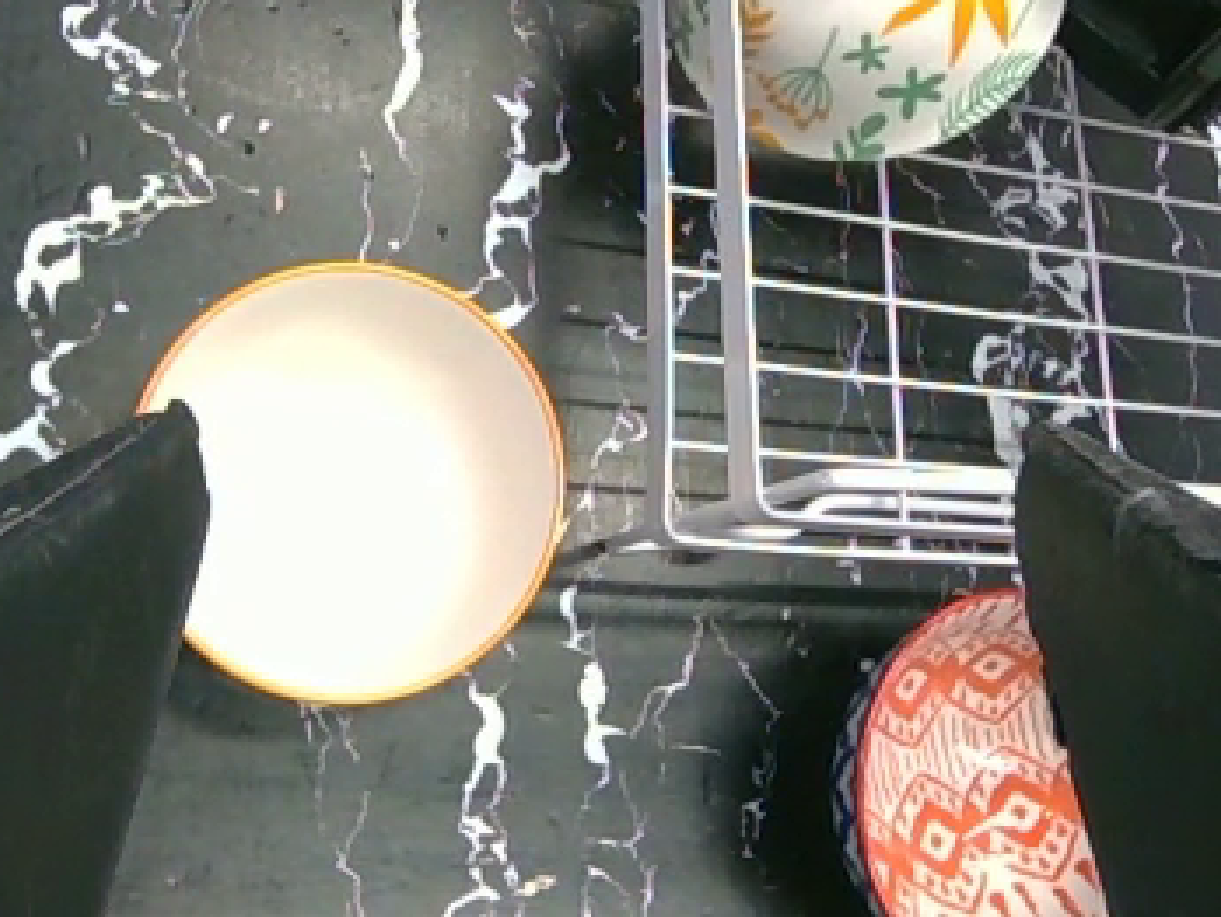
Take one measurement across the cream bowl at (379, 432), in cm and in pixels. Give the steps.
Physical span ~ 11.0 cm
Opposite edges: (320, 267), (404, 693)
Apparent span = sqrt((404 - 320)**2 + (693 - 267)**2) = 434 px
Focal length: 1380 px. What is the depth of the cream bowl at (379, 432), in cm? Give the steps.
Distance = focal length * physical span / apparent span = 1380 * 11.0 / 434 = 35.0 cm
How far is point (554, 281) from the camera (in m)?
0.440
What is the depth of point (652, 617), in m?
0.421
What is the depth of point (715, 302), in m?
0.463
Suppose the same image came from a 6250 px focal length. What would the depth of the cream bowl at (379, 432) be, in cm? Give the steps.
Distance = focal length * physical span / apparent span = 6250 * 11.0 / 434 = 158.4 cm
